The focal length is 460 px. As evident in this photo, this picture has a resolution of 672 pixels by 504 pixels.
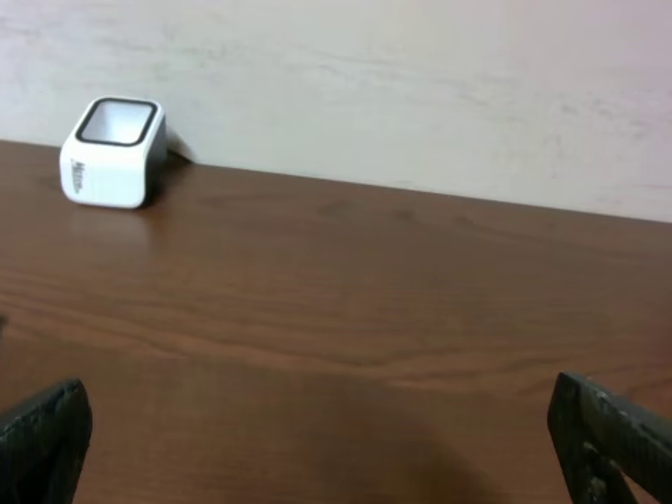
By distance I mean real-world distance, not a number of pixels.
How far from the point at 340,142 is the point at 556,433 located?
523mm

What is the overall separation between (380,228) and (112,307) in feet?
0.944

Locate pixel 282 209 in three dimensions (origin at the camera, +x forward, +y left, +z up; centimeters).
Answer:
(52.3, 6.3, 4.9)

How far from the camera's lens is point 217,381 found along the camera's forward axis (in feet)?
0.986

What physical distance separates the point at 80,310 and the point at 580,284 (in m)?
0.462

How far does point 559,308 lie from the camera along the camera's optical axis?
42.8cm

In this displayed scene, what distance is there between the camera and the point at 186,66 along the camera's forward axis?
54.1 cm

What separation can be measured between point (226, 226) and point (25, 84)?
345 mm

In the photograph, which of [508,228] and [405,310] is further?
[508,228]

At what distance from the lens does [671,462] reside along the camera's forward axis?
0.066 metres

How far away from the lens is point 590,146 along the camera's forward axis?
58.1 cm

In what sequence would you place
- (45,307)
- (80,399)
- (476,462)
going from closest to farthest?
(80,399), (476,462), (45,307)

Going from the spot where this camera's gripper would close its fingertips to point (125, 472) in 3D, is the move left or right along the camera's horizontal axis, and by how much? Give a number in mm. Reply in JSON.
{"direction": "left", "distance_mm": 109}

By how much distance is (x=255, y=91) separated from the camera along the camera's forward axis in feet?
1.821

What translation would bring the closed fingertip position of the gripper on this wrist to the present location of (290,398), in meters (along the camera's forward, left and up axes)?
(0.203, 0.025, -0.062)

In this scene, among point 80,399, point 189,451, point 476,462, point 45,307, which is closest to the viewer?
point 80,399

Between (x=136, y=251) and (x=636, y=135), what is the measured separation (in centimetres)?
59.5

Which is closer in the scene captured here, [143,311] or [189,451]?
[189,451]

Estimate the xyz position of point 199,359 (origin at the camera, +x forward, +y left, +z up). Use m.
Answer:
(0.315, 0.096, -0.075)

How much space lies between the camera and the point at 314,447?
0.888 feet

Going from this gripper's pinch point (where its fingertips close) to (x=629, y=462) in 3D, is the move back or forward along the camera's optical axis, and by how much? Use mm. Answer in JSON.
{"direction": "back", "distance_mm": 20}

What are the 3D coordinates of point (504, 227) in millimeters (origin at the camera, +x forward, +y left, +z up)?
(558, -203, 30)

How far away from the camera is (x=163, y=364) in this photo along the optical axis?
12.07 inches

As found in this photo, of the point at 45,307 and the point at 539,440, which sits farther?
the point at 45,307

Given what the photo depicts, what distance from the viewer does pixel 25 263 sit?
0.377 m

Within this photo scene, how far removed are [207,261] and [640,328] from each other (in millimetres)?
398

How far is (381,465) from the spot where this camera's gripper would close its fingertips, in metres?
0.197
